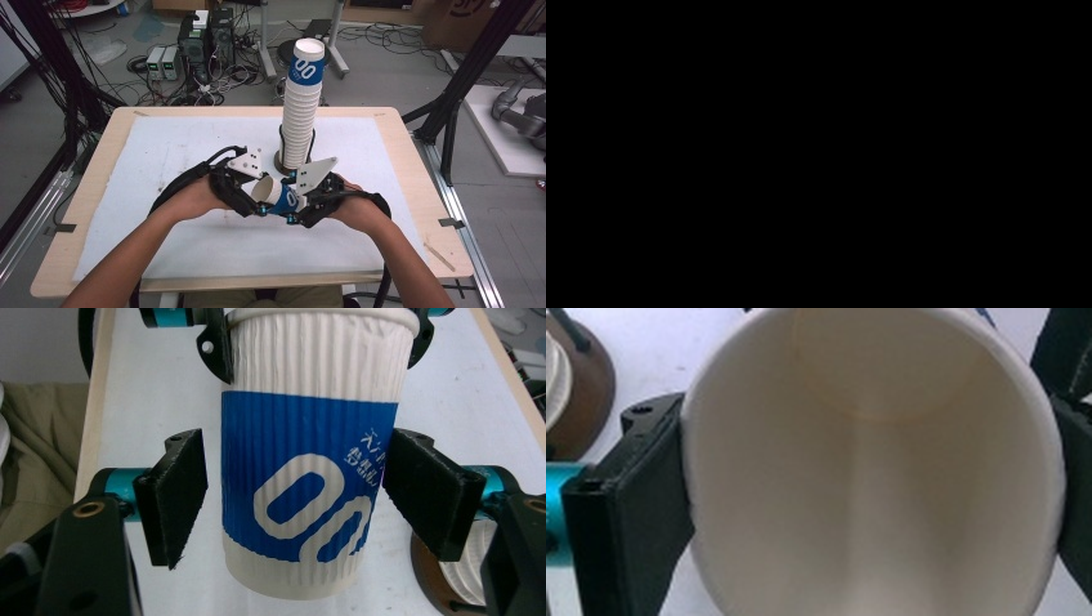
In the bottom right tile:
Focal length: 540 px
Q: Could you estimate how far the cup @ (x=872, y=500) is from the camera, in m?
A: 0.142m.
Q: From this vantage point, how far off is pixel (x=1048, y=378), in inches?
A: 5.1in.
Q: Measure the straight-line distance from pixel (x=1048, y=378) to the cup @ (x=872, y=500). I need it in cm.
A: 5.3cm.
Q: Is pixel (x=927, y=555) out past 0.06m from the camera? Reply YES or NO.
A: YES.
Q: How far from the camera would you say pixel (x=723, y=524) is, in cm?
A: 10.1cm.
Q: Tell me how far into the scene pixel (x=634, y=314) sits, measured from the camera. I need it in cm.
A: 31.1cm.
